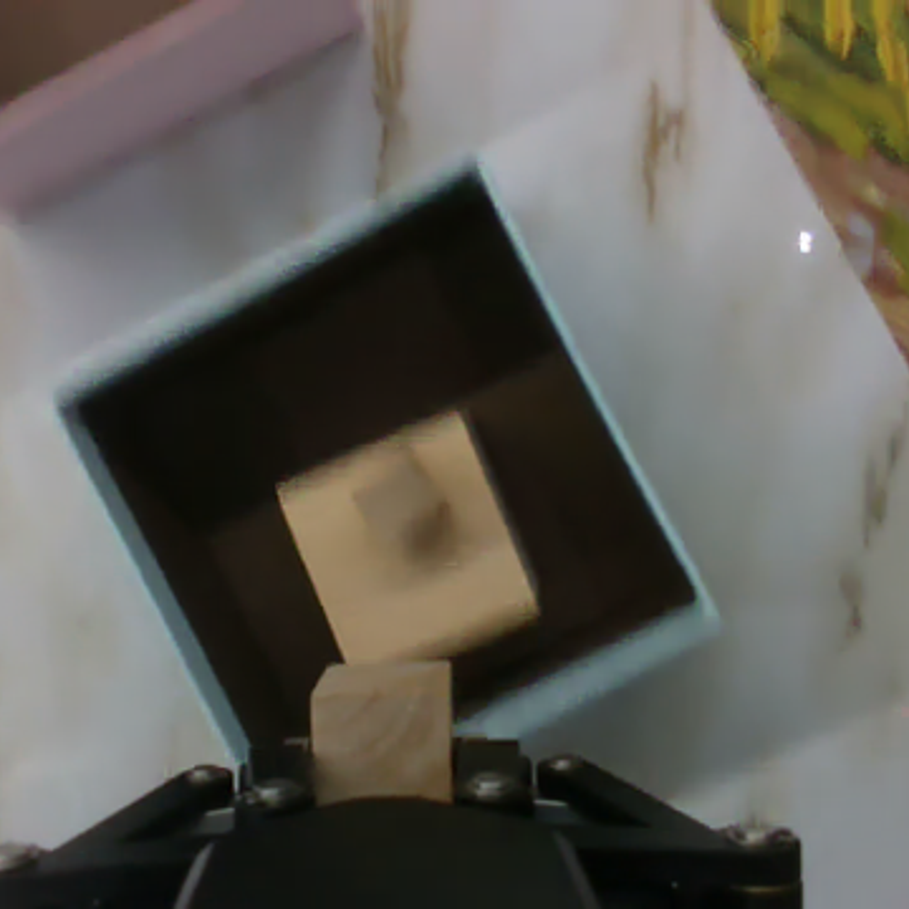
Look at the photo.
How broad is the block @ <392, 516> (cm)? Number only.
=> 5.9
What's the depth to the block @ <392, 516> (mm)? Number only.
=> 322
